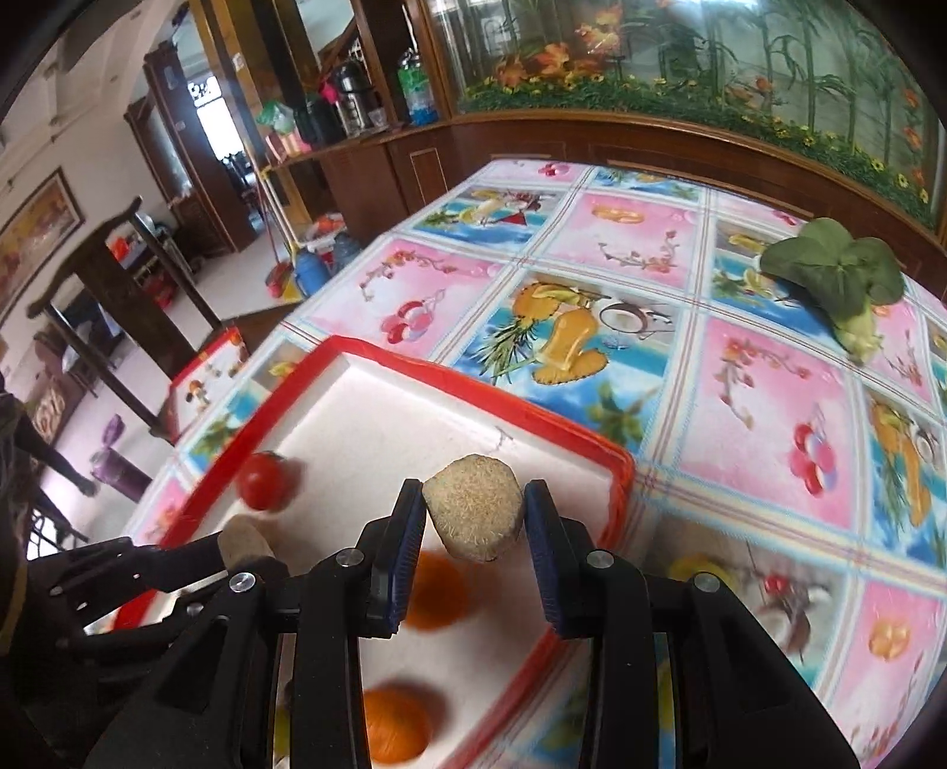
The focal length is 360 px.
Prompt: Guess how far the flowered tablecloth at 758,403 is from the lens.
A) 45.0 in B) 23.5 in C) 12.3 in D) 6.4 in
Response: D

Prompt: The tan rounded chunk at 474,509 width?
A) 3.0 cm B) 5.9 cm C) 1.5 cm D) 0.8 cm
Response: A

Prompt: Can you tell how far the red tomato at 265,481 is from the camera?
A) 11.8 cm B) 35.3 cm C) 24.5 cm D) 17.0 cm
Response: D

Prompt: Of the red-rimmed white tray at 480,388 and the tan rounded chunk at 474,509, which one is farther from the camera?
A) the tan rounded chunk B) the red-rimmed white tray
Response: B

